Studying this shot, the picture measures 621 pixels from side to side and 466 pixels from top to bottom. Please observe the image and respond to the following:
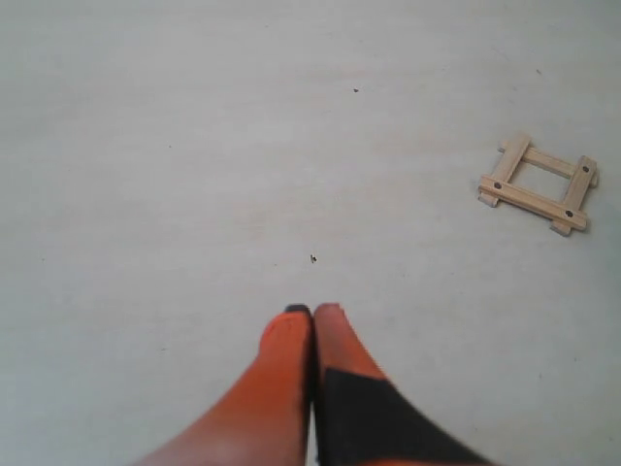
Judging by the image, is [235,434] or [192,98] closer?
[235,434]

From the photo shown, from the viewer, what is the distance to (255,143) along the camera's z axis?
0.491 meters

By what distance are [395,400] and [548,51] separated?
2.358ft

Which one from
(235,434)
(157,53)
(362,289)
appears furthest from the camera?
(157,53)

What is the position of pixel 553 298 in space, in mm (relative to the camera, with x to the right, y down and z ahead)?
(222, 79, 437)

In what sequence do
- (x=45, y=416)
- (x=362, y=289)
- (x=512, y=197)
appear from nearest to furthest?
(x=45, y=416)
(x=362, y=289)
(x=512, y=197)

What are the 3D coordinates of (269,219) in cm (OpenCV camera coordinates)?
(-3.6, 0.8, 43.9)

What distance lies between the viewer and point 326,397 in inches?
3.22

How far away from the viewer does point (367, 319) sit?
39.7 centimetres

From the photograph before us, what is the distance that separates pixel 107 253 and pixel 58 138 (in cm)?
13.9

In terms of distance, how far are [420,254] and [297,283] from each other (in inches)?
4.75

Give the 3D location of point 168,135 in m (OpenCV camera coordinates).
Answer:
(-0.140, -0.076, 0.479)

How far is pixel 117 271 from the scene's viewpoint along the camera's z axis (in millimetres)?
389

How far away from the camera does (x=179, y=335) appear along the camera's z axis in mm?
367

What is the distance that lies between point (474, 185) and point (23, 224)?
0.425 m

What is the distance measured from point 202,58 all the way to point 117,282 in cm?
29.0

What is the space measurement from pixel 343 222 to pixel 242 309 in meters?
0.127

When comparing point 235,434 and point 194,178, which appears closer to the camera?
point 235,434

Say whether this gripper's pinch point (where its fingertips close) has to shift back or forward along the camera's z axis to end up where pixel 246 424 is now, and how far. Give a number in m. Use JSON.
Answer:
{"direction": "back", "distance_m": 0.052}

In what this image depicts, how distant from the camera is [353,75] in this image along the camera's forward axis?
1.899ft

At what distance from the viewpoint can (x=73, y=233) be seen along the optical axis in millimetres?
402

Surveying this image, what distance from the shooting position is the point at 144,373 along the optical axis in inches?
13.68

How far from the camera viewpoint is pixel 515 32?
27.02 inches

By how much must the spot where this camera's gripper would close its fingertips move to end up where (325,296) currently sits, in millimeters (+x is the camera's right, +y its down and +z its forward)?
(12, 40, 284)

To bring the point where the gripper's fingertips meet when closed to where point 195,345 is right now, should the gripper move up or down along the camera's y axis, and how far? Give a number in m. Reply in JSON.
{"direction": "down", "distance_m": 0.070}

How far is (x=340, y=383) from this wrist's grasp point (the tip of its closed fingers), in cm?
3.9

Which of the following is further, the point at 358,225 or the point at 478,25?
the point at 478,25
